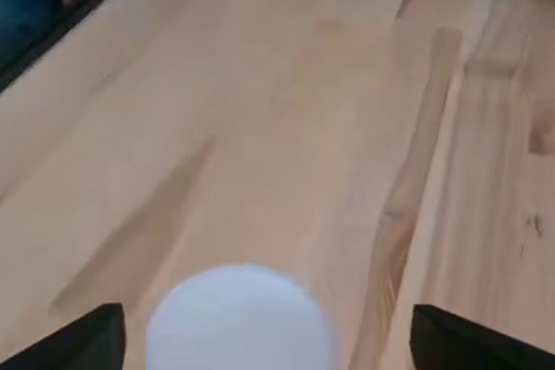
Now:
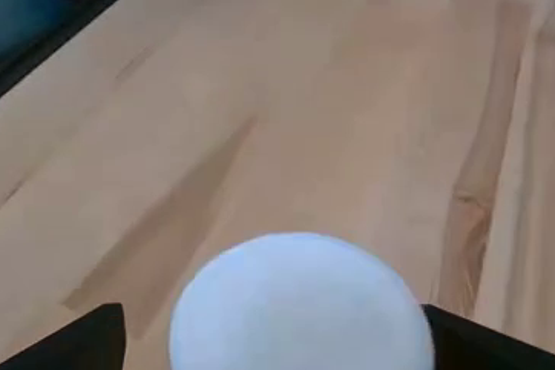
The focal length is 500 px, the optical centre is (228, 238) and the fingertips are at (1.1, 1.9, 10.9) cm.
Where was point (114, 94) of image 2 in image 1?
[90, 106]
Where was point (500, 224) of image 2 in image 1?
[420, 237]
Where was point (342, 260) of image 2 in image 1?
[281, 287]
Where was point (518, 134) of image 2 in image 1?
[441, 157]
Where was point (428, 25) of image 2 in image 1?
[371, 52]
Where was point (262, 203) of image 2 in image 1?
[222, 216]
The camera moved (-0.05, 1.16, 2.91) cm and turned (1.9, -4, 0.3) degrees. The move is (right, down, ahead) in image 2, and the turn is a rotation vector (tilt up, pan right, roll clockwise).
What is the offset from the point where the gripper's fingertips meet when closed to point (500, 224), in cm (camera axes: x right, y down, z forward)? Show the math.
Match in image 1: (420, 237)
Lens distortion: small
With the camera's turn undone = (420, 237) rotated by (-1.9, 4, -0.3) degrees = (461, 253)
Disparity in x = 461 - 500 = -39 px
Pixels from centre = 461 - 228 = 233 px
Depth = (focal length · move right - pixels from centre · move ahead) / disparity = (500 · (-0.05) - 233 · 2.91) / (-39) = (-25 - 678.03) / (-39) = -703.03 / (-39) = 18.0 cm
Right of the camera = (x - centre x) · depth / focal length = (500 - 228) · 18.0 / 500 = 9.8 cm
Down from the camera = (y - centre y) · depth / focal length = (224 - 238) · 18.0 / 500 = -0.5 cm
From the fingertips = (right, down, depth) - fingertips = (9.8, -0.5, 18.0) - (1.1, 1.9, 10.9) = (8.7, -2.4, 7.1) cm
Between the fingers? no
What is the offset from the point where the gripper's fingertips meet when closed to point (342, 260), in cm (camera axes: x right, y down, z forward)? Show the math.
Match in image 1: (281, 287)
Lens distortion: small
With the camera's turn undone = (281, 287) rotated by (-1.9, 4, -0.3) degrees = (317, 304)
Disparity in y = 304 - 260 = 44 px
Pixels from centre = 304 - 238 = 66 px
Depth = (focal length · move down - pixels from centre · move ahead) / disparity = (500 · 1.16 - 66 · 2.91) / 44 = (580 - 192.06) / 44 = 387.94 / 44 = 8.8 cm
Right of the camera = (x - centre x) · depth / focal length = (342 - 228) · 8.8 / 500 = 2.0 cm
Down from the camera = (y - centre y) · depth / focal length = (260 - 238) · 8.8 / 500 = 0.4 cm
From the fingertips = (right, down, depth) - fingertips = (2.0, 0.4, 8.8) - (1.1, 1.9, 10.9) = (0.9, -1.5, -2.1) cm
Between the fingers? no
